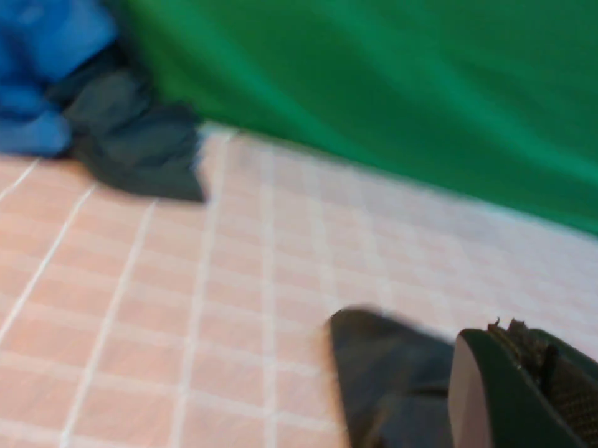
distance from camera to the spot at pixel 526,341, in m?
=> 0.108
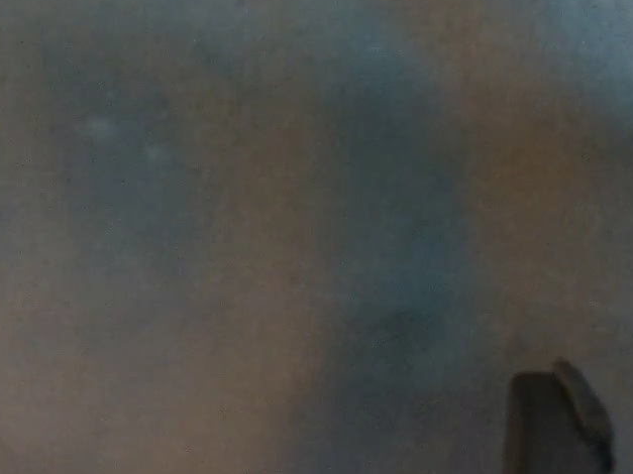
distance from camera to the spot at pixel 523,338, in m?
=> 0.167
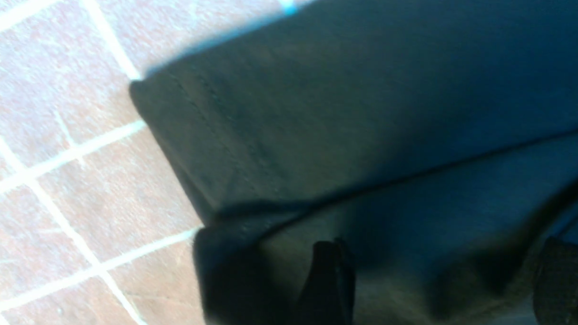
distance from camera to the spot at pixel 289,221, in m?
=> 0.138
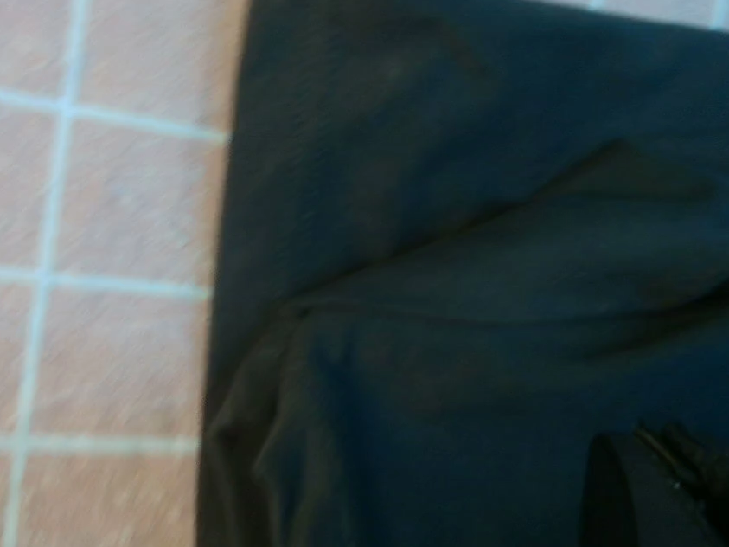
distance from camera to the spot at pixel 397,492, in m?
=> 0.221
